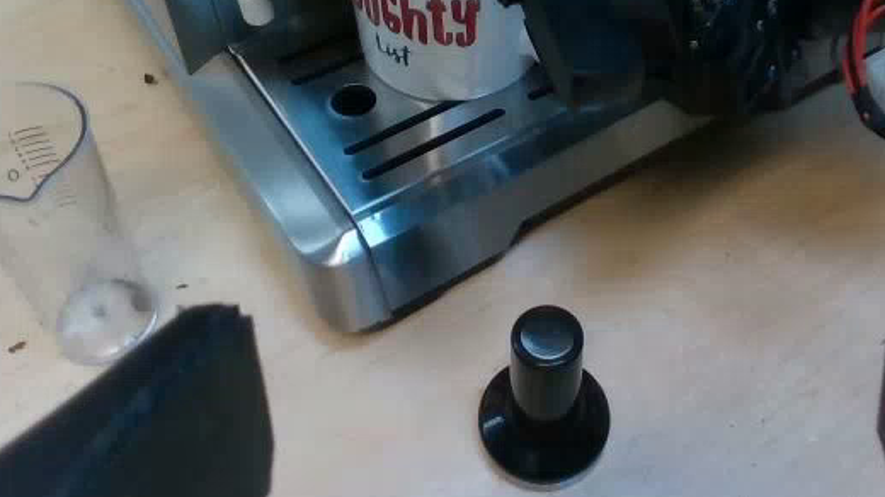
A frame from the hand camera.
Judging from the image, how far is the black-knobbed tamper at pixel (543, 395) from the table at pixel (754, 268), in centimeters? 13.3 centimeters
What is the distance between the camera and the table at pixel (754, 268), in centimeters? 44.6 centimeters
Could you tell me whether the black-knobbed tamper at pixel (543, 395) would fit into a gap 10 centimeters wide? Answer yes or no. yes
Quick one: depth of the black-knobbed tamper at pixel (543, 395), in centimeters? 35.5 centimeters
